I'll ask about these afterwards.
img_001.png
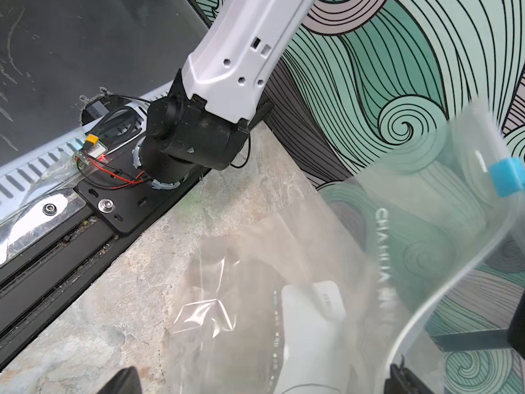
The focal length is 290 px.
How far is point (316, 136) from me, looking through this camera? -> around 62.6 cm
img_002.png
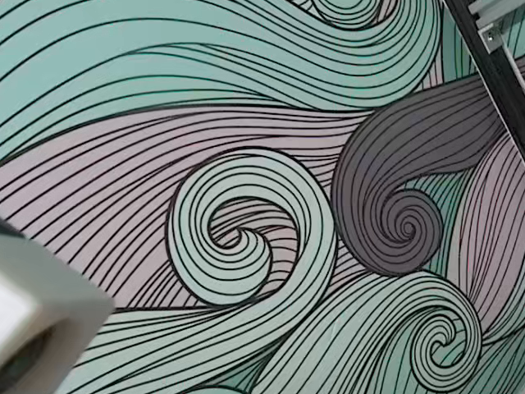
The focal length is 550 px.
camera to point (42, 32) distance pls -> around 58.5 cm
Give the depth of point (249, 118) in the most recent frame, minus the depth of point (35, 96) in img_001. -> 29.1 cm
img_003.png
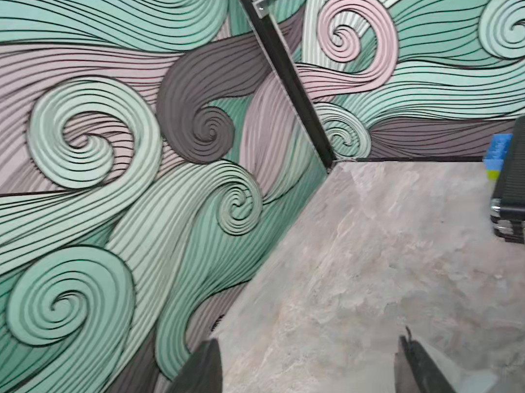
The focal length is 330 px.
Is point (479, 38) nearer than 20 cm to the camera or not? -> nope
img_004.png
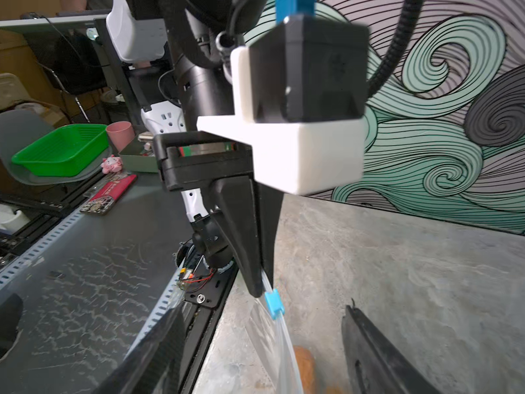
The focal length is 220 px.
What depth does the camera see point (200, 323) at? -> around 42.1 cm
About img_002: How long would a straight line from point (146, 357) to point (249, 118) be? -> around 24.5 cm
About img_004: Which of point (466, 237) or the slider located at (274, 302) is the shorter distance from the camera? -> the slider located at (274, 302)
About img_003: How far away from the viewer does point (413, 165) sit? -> around 60.0 cm
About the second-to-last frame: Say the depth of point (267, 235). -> around 75.3 cm
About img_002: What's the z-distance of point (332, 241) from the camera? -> around 64.2 cm
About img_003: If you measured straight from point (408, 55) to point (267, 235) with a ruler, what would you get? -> around 44.9 cm
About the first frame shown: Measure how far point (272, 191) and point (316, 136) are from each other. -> around 16.7 cm
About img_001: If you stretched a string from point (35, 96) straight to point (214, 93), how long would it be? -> around 22.9 cm
